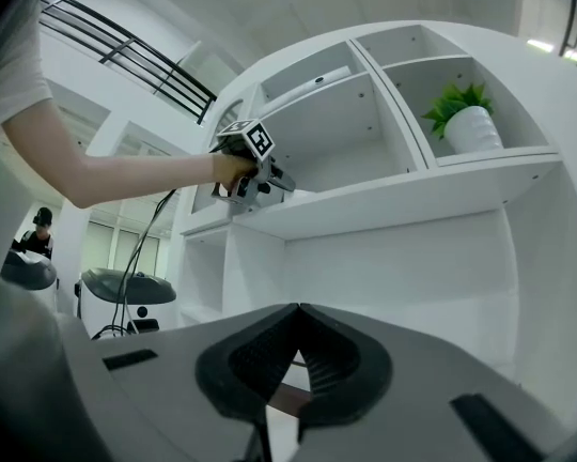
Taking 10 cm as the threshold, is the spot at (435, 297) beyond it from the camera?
Yes
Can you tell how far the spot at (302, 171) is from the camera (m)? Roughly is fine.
It's 0.60 m away.
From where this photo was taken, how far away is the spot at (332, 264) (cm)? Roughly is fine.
46 cm, roughly.
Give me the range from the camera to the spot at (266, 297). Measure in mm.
436 mm or so.
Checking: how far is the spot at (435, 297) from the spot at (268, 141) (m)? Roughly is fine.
Roughly 0.53 m in a straight line.
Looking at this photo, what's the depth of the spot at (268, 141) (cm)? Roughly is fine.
Approximately 30 cm.
